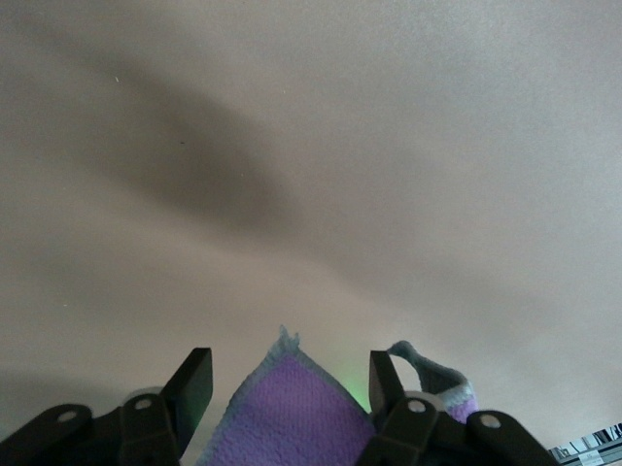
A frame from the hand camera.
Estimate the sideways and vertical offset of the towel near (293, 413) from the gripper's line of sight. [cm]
0.2 cm to the right, 0.3 cm down.
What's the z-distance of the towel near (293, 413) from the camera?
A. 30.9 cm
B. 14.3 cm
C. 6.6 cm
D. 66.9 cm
B
